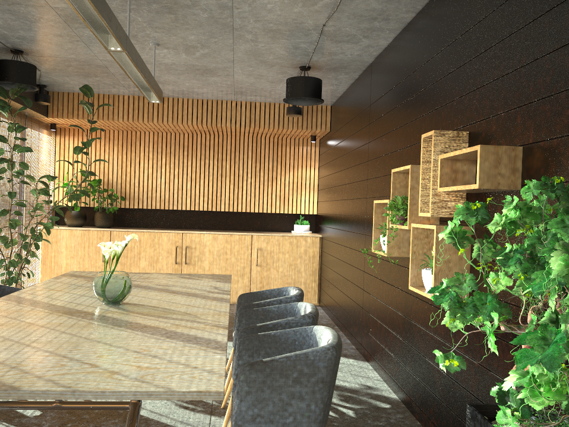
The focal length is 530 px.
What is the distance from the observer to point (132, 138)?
9.75 metres

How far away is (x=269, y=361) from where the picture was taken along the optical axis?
2.96 meters

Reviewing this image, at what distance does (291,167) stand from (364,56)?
4127 millimetres

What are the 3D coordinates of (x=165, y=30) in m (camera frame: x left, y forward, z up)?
(1.22, 5.40, 1.87)

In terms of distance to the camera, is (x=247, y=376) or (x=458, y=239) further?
(x=247, y=376)

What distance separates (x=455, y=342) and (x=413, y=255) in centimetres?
68

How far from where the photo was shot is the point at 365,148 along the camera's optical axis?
644cm

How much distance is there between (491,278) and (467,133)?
1.65 meters

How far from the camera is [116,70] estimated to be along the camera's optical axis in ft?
23.1

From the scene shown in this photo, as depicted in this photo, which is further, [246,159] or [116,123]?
[246,159]

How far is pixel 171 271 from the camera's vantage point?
30.3 ft

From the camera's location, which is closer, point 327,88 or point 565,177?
point 565,177

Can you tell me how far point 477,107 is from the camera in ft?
11.4

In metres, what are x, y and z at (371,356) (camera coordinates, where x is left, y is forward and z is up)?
(-0.97, 5.84, -1.58)

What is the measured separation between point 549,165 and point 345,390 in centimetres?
315

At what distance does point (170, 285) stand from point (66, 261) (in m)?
4.80

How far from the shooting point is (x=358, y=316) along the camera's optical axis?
21.3 ft

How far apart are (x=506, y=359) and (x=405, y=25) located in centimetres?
332

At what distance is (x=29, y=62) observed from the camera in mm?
6806

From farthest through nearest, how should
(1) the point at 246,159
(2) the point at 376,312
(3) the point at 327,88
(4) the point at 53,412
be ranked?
1. (1) the point at 246,159
2. (3) the point at 327,88
3. (2) the point at 376,312
4. (4) the point at 53,412

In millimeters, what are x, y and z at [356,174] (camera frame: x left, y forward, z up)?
(-939, 6867, 502)

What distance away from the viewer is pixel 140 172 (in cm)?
977

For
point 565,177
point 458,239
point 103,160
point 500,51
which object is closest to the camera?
point 458,239
